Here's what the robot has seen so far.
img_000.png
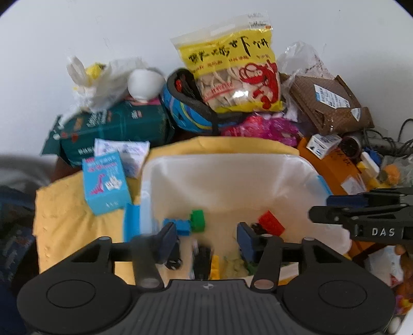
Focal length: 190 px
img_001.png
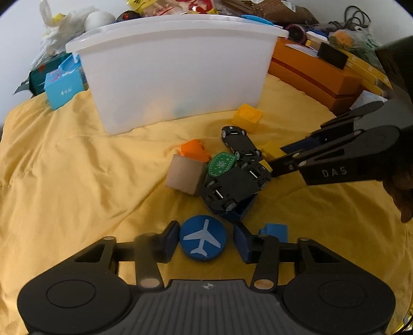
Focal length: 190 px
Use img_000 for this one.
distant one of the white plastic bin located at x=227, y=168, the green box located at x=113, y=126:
The green box.
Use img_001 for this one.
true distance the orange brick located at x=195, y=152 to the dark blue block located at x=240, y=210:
7.6cm.
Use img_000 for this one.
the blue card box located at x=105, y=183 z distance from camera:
29.4cm.
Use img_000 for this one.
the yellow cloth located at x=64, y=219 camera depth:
26.9cm.
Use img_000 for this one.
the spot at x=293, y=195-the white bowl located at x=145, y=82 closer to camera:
The spot at x=293, y=195.
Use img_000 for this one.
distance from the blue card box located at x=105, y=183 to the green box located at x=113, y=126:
13.9cm.
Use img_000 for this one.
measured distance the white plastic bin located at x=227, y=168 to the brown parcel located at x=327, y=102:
35.1cm.
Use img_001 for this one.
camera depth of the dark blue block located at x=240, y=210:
15.4cm.
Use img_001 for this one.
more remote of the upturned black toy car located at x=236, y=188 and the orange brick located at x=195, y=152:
The orange brick.
